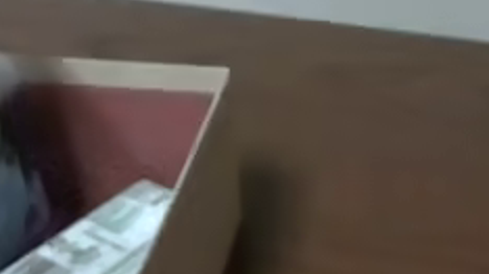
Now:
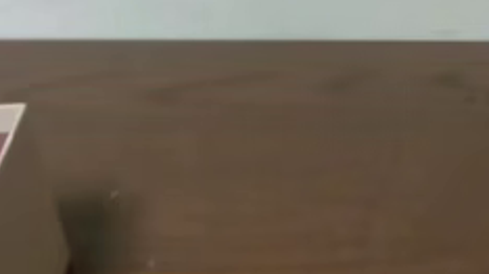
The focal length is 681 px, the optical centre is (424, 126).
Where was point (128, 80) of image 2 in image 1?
[304, 57]
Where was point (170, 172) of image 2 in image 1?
[337, 151]
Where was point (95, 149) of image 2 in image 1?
[271, 118]
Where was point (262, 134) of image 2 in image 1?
[425, 127]
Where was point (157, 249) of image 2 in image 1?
[321, 223]
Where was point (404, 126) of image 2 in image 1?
out of view
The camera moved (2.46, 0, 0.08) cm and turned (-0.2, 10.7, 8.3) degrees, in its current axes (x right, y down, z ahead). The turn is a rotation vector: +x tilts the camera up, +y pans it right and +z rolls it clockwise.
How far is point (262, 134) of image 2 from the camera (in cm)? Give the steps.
Same point in image 1: (425, 127)
Lens distortion: small
With the camera's turn undone = (425, 127) rotated by (0.2, -10.7, -8.3) degrees = (297, 134)
Parallax in x = 297 − 262 = 35 px
Pixels from centre = 297 − 424 = -127 px
Depth = (focal length × move right − pixels from centre × move ahead) ÷ parallax = (681 × 2.46 − (-127) × 0.08) ÷ 35 = (1675.26 − (-10.16)) ÷ 35 = 1685.42 ÷ 35 = 48.2 cm
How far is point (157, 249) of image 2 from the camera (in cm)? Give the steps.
Same point in image 1: (321, 223)
Lens distortion: small
With the camera's turn undone = (321, 223) rotated by (0.2, -10.7, -8.3) degrees = (202, 249)
Parallax in x = 202 − 157 = 45 px
Pixels from centre = 202 − 424 = -222 px
Depth = (focal length × move right − pixels from centre × move ahead) ÷ parallax = (681 × 2.46 − (-222) × 0.08) ÷ 45 = (1675.26 − (-17.76)) ÷ 45 = 1693.02 ÷ 45 = 37.6 cm
